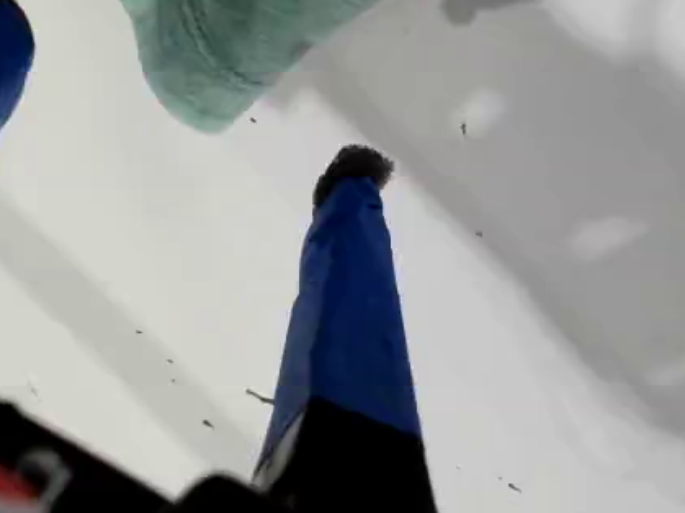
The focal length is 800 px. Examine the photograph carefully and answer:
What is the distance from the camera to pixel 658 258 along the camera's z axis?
0.17 m

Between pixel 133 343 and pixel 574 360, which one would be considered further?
pixel 133 343

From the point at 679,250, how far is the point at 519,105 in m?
0.05

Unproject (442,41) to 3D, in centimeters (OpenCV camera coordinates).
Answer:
(2.0, -4.3, 16.0)

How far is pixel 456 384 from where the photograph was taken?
221mm

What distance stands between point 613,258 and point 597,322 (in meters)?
0.02

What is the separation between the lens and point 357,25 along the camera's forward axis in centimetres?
16.6

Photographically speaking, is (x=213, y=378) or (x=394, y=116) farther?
(x=213, y=378)

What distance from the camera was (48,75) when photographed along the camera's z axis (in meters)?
0.21

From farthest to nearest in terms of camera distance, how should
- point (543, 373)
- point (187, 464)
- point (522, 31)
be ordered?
1. point (187, 464)
2. point (543, 373)
3. point (522, 31)

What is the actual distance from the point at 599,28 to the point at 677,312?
0.226 ft

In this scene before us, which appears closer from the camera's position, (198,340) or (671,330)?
(671,330)

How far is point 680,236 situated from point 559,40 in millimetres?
50

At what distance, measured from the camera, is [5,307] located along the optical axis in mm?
288

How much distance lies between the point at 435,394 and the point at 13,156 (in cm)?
14.2

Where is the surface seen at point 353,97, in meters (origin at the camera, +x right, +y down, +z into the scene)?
(0.003, -0.035, 0.176)

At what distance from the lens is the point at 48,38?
0.20 metres

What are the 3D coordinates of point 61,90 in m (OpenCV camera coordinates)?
(-0.075, -0.044, 0.212)

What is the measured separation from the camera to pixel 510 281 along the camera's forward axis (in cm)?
19.2

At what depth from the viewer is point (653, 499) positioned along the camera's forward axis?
0.22m

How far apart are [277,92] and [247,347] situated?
9.2 cm

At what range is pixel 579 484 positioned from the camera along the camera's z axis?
230 mm

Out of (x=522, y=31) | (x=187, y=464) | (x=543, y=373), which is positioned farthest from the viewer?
(x=187, y=464)
